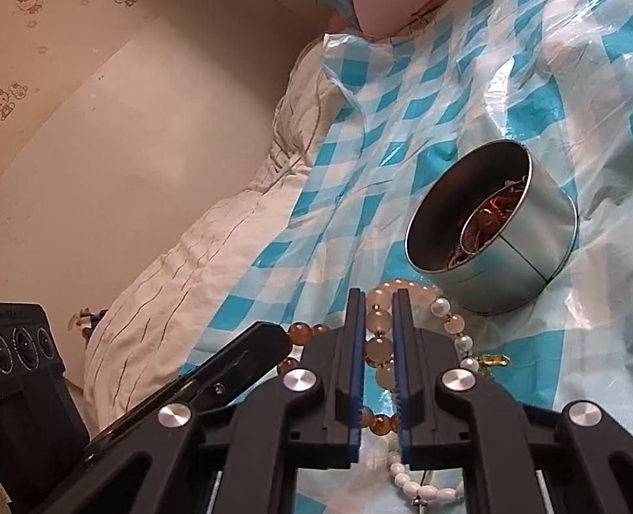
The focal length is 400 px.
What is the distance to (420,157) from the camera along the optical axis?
0.38 m

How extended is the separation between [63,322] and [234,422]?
89.7 cm

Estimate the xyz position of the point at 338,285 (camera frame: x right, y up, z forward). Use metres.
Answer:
(0.023, -0.030, 0.434)

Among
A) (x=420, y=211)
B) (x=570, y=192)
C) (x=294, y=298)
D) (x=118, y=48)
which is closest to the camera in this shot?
(x=570, y=192)

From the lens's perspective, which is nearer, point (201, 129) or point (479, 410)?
point (479, 410)

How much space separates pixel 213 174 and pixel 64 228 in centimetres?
41.1

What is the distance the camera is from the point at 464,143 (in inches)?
12.93

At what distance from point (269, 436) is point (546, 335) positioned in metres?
0.15

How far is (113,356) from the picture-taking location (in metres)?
0.56

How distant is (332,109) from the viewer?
30.81 inches

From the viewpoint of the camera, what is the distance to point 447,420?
71mm

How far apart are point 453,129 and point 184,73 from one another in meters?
0.92

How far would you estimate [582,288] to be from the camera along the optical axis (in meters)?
0.16

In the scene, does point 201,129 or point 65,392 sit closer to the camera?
point 65,392

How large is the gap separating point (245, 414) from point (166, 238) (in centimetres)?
91.5

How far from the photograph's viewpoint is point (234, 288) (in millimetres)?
549

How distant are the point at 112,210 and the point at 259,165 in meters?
0.41

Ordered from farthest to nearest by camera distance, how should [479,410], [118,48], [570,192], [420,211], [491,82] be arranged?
1. [118,48]
2. [491,82]
3. [420,211]
4. [570,192]
5. [479,410]

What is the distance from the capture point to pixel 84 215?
841 millimetres

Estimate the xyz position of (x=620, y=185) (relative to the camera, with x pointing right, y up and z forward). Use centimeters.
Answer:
(15.6, 3.3, 16.3)

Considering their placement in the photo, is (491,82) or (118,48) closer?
(491,82)

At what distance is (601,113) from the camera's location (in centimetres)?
18.7

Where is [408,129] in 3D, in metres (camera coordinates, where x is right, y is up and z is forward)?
(0.127, 0.179, 0.535)
